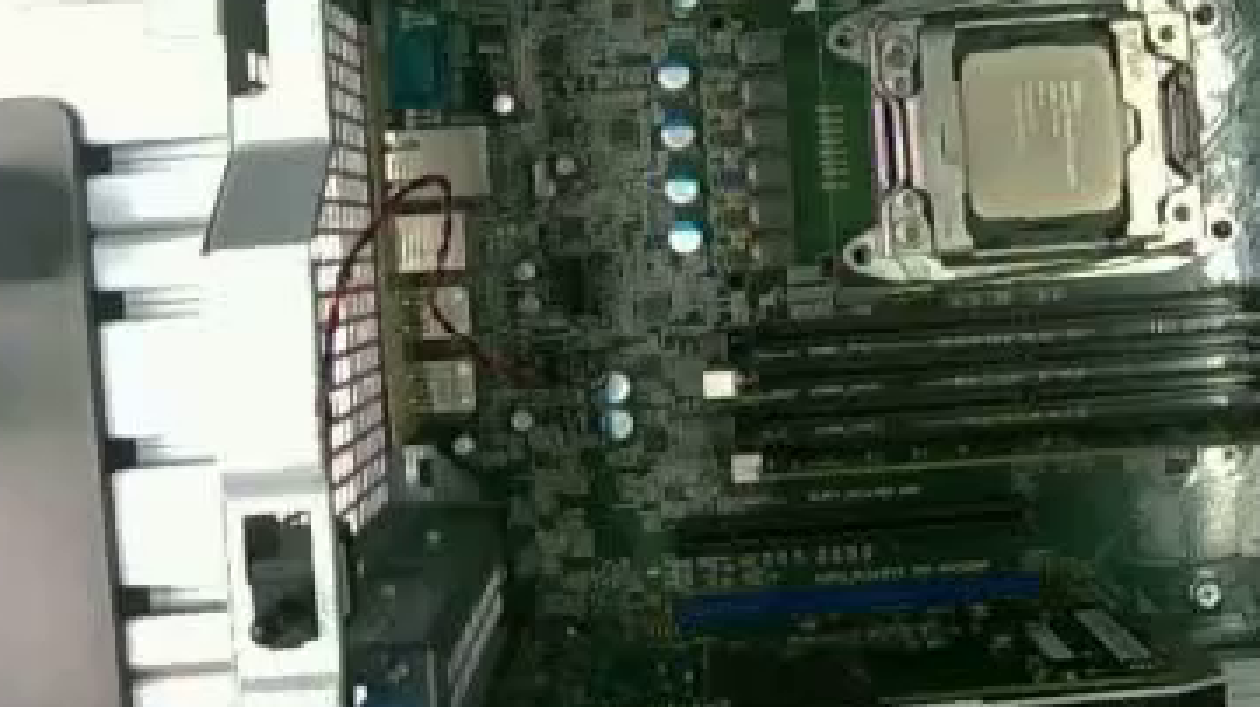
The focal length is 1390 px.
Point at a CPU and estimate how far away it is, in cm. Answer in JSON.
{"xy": [1037, 124], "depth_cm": 35.2}
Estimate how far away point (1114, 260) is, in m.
0.36
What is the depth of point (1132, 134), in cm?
35.5
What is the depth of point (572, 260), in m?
0.35
